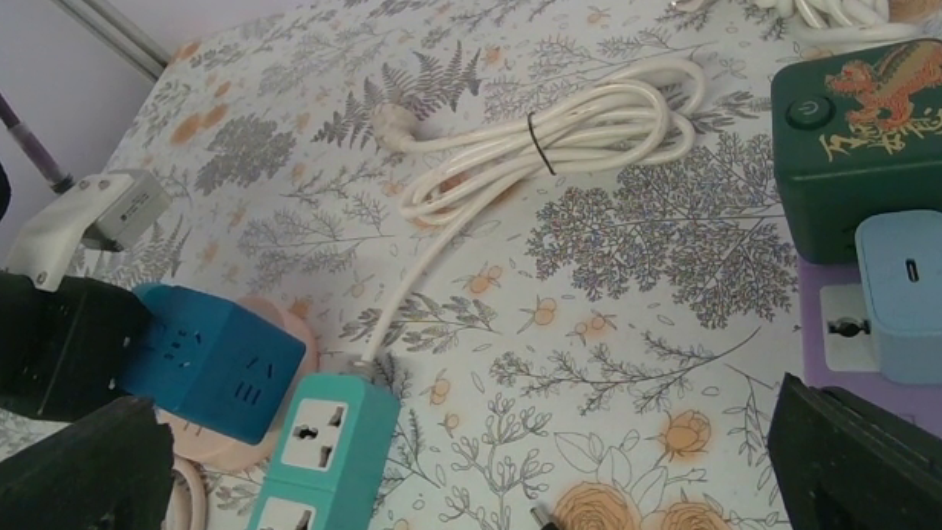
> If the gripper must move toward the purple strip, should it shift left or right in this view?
right
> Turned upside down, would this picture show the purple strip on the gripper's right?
no
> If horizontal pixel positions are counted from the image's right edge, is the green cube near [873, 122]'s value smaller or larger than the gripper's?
smaller
